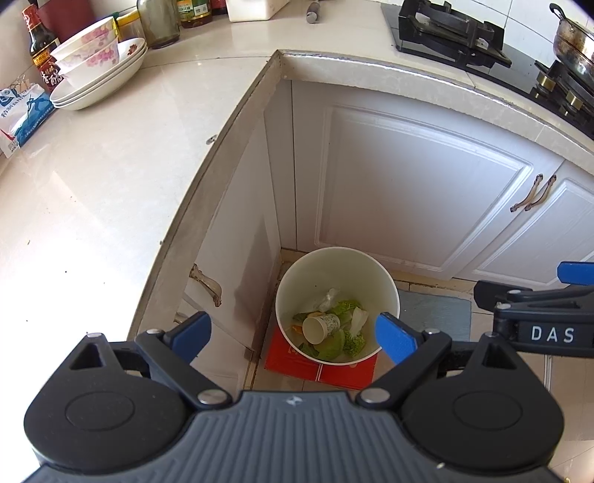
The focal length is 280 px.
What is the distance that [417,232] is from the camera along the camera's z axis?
28.44 inches

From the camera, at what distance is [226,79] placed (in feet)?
0.918

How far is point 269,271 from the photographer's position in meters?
0.838

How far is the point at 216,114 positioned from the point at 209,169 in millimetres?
68

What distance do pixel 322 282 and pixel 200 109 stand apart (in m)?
0.526

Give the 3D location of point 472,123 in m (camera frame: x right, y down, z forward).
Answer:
(0.316, -0.224, 0.377)

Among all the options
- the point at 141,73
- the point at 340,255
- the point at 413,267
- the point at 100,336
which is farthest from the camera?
the point at 413,267

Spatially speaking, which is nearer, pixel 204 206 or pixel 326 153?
pixel 204 206

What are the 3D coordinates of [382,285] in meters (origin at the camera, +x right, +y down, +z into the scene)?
(0.190, 0.077, 0.572)

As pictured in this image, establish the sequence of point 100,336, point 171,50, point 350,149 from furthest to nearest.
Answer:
1. point 350,149
2. point 171,50
3. point 100,336

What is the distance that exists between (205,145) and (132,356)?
194mm

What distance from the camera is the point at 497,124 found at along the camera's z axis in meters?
0.327

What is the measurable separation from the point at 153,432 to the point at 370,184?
63.0cm

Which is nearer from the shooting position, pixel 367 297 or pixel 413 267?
pixel 367 297

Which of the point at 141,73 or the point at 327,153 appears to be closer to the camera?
the point at 141,73

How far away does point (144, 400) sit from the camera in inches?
2.10

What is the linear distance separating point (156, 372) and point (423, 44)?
0.538 meters

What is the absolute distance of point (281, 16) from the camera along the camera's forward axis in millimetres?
420

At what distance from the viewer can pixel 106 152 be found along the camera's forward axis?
0.760 ft

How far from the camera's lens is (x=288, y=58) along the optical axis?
1.091ft

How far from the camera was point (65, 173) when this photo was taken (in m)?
0.224

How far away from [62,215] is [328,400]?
0.278 meters

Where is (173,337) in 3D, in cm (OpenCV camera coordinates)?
(-4.7, 3.4, 9.7)
